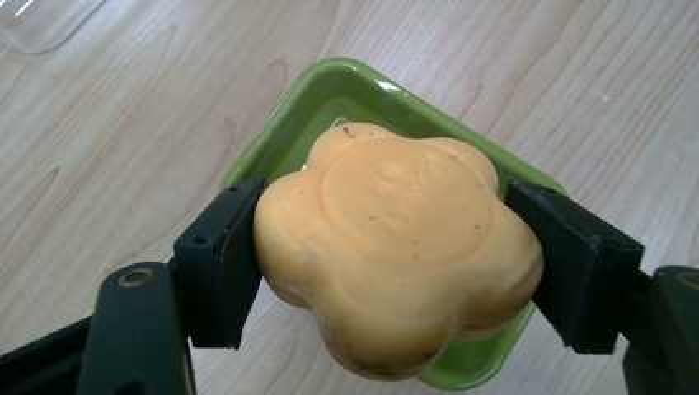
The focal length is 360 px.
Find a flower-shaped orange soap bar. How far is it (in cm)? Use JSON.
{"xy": [396, 250], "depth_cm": 6.6}
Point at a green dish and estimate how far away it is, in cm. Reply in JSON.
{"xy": [340, 91], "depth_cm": 15.8}
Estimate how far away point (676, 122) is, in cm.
17.7
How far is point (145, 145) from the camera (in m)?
0.188
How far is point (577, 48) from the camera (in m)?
0.186
